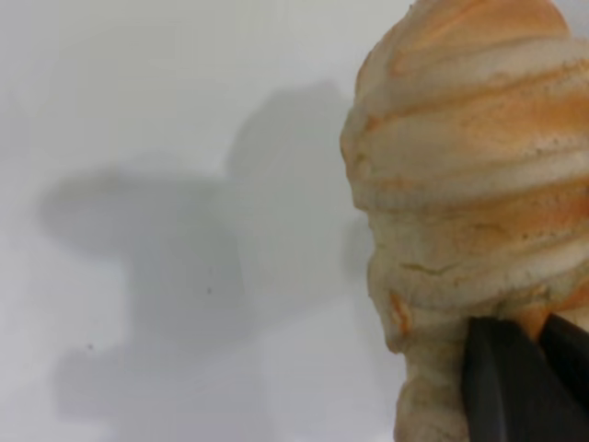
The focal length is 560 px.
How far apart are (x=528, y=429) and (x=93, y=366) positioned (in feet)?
0.63

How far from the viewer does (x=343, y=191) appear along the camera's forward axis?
259 millimetres

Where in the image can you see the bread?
(469, 184)

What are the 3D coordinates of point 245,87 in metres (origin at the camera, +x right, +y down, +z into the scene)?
(-0.025, -0.063, 0.255)

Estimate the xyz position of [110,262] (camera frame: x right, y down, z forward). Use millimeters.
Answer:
(-80, 15, 237)

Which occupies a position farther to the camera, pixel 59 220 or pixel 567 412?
pixel 59 220

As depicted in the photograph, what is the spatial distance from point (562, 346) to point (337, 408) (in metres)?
0.16

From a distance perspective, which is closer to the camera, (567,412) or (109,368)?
(567,412)

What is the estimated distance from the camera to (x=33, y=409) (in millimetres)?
228

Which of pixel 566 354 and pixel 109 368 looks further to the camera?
pixel 109 368

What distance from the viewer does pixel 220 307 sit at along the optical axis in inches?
9.66

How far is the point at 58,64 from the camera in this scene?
24.0 centimetres

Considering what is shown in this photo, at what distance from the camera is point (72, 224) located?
23.5 cm

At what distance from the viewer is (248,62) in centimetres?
25.6

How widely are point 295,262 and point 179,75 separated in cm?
9.8

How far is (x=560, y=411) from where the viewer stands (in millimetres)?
88

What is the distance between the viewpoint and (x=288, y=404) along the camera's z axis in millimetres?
250

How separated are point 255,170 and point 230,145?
0.02 m
